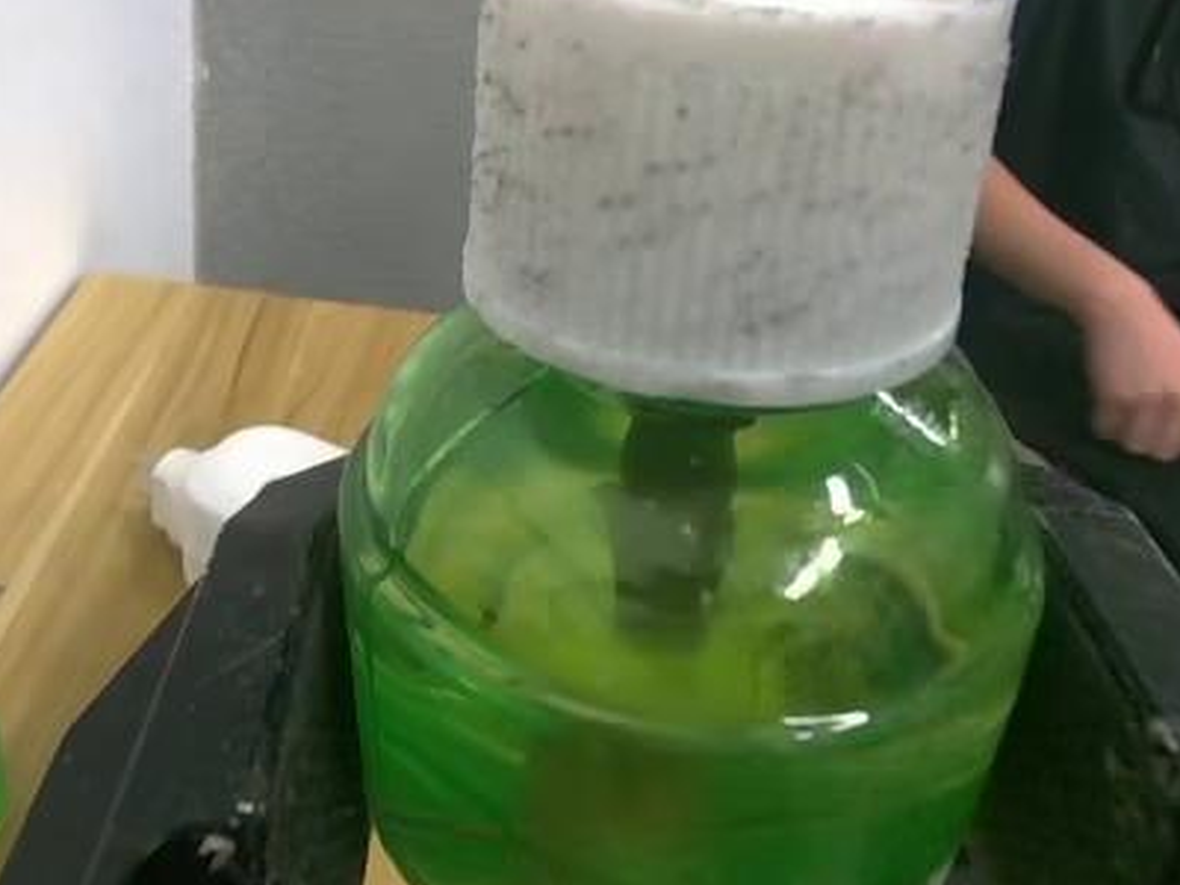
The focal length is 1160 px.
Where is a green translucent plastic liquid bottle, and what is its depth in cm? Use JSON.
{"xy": [709, 685], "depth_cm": 6.2}
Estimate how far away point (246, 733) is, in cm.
6.0
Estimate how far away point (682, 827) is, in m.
0.065
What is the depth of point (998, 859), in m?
0.075
